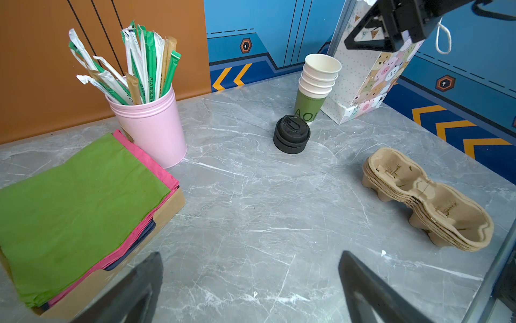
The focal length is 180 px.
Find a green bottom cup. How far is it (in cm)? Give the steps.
Position in the image: (305, 109)
Edge pixels: (295, 103), (319, 110)
Apparent span = √((319 - 295)² + (110 - 103)²) = 25 px
Physical span ≈ 6.9 cm
Distance from the camera = focal length × physical span / apparent span = 180 × 6.9 / 25 = 49.7 cm
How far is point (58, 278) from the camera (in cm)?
23.1
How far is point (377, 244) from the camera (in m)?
0.34
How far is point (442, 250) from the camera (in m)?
0.35
